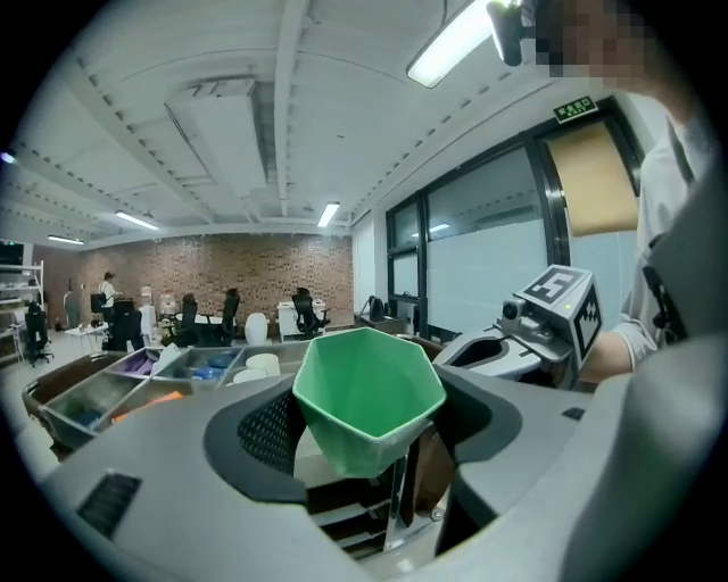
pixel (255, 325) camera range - 3.2 metres
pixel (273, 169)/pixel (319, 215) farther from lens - pixel (319, 215)
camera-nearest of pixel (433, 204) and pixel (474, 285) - pixel (474, 285)
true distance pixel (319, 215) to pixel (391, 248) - 1.9 metres
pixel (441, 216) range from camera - 2.2 metres
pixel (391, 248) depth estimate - 3.4 metres
